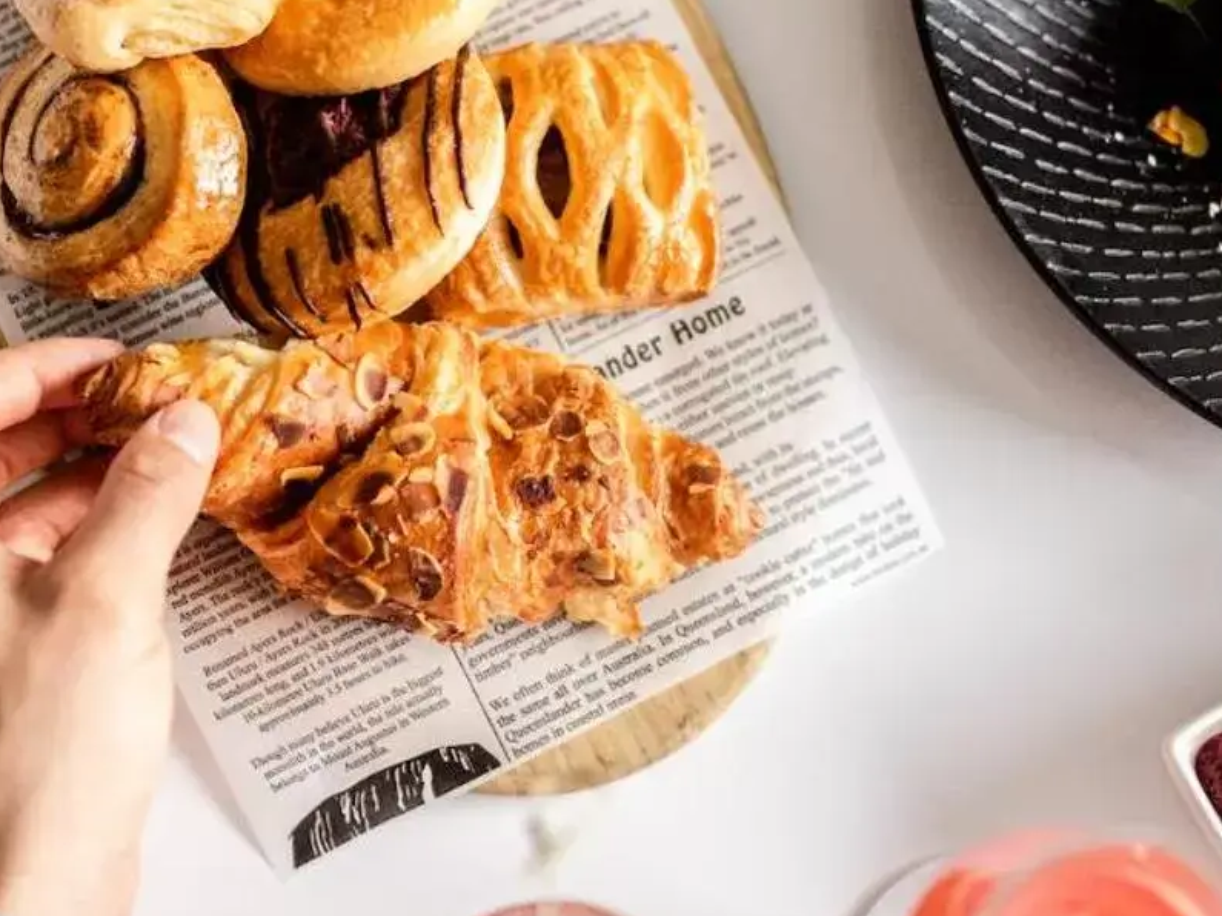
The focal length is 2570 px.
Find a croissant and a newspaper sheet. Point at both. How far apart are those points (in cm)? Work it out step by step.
Croissant: at (438, 475), depth ≈ 57.4 cm
Newspaper sheet: at (695, 363), depth ≈ 62.3 cm
Gap across the image ≈ 6.5 cm
Depth gap = 62.3 - 57.4 = 4.9 cm
Straight-line distance = √(gap across the image² + depth gap²) = √(6.5² + 4.9²) = 8.1 cm
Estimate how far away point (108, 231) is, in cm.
57.4
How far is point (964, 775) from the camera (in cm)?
61.9
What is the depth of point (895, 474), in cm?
62.3
